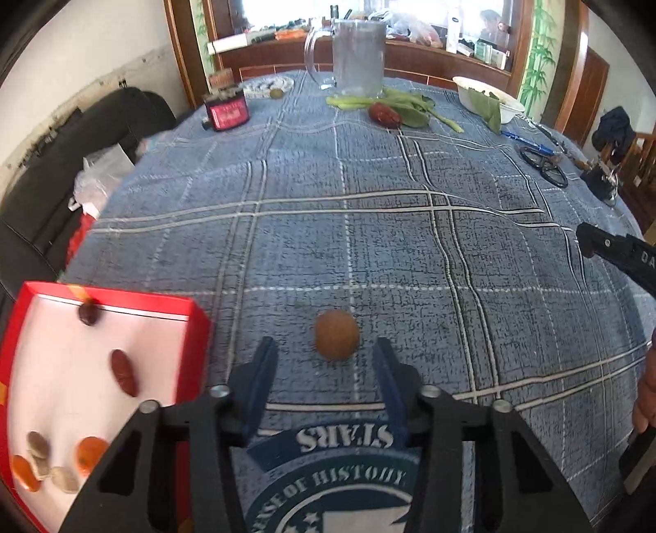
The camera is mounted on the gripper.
Q1. In the real world, how wide is the brown round fruit at (x=335, y=326)? Answer in centimetres. Digits only.
A1. 2.2

